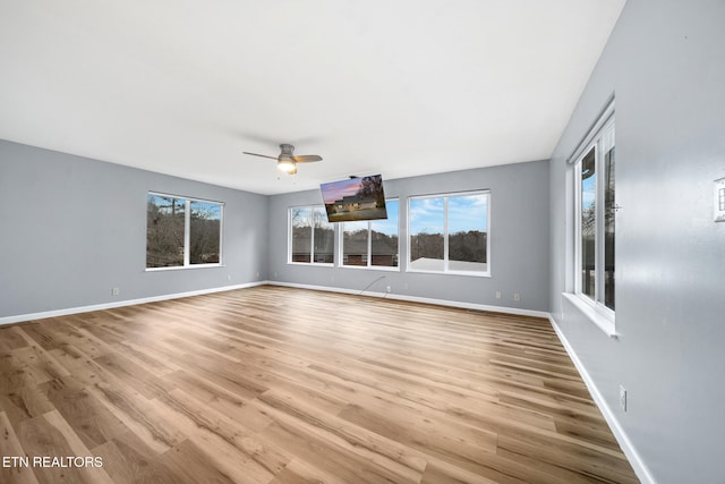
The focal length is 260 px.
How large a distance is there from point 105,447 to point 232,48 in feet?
9.26

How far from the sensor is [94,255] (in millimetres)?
4691

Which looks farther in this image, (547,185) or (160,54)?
(547,185)

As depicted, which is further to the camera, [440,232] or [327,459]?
[440,232]

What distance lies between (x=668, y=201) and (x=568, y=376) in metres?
2.02

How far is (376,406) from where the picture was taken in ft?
6.53

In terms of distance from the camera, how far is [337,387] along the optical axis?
2256 millimetres

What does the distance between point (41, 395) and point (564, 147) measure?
5.82 m

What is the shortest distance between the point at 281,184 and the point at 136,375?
498 centimetres

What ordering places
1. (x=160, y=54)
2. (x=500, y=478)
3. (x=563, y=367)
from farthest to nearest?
1. (x=563, y=367)
2. (x=160, y=54)
3. (x=500, y=478)

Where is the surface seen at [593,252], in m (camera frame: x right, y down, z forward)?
(2.23, 0.10, 2.51)

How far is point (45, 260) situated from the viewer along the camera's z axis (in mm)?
4199

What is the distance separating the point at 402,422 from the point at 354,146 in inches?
141

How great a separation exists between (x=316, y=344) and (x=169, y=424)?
1.66 m

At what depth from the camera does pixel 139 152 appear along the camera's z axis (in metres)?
4.35

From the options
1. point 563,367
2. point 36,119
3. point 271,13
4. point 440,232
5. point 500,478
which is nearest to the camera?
point 500,478

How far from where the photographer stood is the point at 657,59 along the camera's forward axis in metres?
1.28

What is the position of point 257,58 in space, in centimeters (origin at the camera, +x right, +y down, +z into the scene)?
(-86, -150, 213)

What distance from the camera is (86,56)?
2.12 metres

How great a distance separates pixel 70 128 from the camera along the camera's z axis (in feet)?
11.4

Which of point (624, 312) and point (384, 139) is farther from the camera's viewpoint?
point (384, 139)

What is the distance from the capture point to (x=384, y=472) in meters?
1.40

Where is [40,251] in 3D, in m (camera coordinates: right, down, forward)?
(-5.14, 0.14, 4.15)
